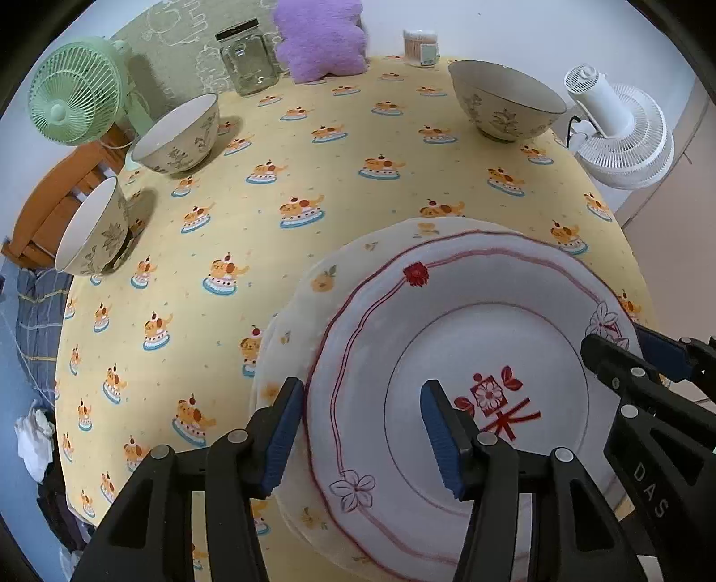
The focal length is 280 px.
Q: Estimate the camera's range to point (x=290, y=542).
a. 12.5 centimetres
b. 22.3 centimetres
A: a.
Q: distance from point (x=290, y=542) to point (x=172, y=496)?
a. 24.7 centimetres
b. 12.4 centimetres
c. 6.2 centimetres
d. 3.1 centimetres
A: b.
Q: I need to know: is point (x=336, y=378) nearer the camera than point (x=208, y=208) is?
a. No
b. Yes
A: b.
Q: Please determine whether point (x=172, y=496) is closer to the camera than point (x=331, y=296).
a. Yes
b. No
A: a.
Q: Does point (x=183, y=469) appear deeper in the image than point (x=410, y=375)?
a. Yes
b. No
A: b.
